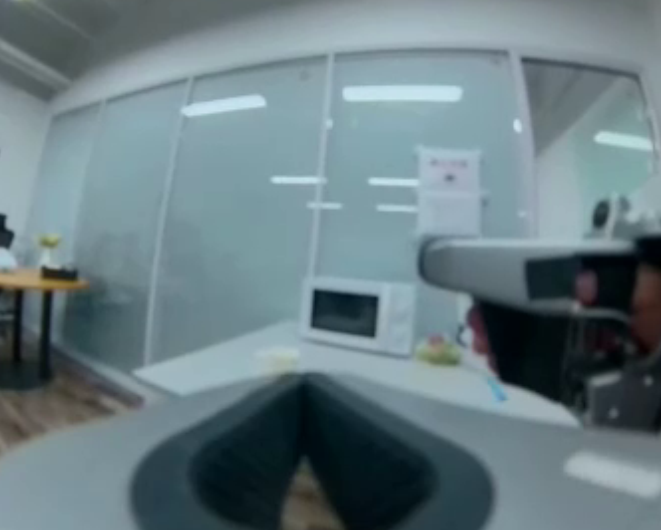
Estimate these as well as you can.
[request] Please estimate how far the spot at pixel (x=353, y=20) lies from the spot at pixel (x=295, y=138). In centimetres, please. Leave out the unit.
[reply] 91.4
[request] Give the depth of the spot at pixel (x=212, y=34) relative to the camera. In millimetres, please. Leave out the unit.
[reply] 1776
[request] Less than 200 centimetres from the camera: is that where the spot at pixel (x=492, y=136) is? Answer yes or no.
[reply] yes
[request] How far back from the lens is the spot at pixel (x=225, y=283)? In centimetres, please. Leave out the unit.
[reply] 164.8
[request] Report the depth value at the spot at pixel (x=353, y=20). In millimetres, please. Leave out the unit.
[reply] 1559
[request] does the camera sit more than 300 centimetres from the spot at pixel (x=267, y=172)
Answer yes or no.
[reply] no
